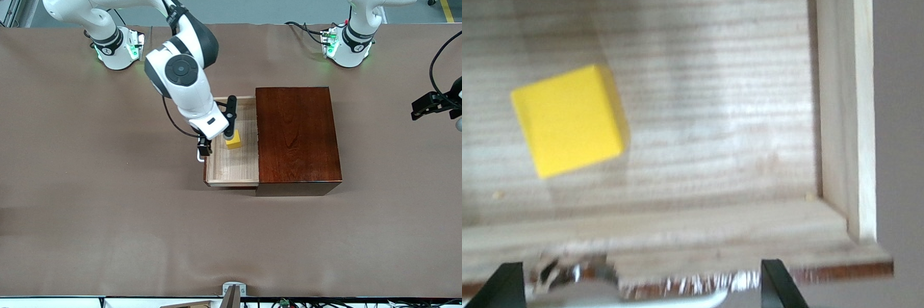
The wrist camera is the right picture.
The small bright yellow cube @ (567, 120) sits 3 inches from the gripper's fingertips.
